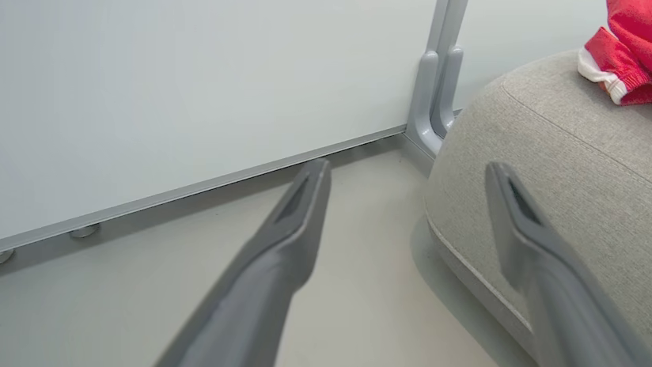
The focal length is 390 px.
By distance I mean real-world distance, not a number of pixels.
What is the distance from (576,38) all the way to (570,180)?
791 mm

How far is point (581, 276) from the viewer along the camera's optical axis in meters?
0.07

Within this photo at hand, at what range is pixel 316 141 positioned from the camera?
67.8cm

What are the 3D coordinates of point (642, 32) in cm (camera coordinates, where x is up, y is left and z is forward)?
(14.4, -30.3, 30.9)

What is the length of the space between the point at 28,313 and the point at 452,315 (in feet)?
1.79

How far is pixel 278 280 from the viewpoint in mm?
76

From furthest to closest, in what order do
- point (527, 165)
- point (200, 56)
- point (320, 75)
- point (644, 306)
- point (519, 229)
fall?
point (320, 75) > point (200, 56) > point (527, 165) > point (644, 306) > point (519, 229)

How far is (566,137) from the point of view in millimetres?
337

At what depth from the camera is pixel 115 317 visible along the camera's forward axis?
0.54 metres

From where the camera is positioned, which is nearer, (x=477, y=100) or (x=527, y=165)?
(x=527, y=165)

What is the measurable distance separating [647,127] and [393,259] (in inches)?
15.73

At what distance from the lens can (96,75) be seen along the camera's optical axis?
1.493 feet

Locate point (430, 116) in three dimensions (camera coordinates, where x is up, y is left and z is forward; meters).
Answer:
(0.141, -0.220, 0.783)

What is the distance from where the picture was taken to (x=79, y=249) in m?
0.61

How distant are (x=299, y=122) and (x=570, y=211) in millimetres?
426

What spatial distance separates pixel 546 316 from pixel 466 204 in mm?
397

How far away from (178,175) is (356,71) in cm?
30.9

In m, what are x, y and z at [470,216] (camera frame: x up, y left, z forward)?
(-0.040, -0.172, 0.442)

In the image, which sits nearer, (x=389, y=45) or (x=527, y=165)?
(x=527, y=165)

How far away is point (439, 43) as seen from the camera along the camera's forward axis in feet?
2.21

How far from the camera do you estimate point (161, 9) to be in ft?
1.44

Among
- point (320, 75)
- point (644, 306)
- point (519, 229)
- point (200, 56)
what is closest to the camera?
point (519, 229)

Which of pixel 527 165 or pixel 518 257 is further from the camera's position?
pixel 527 165
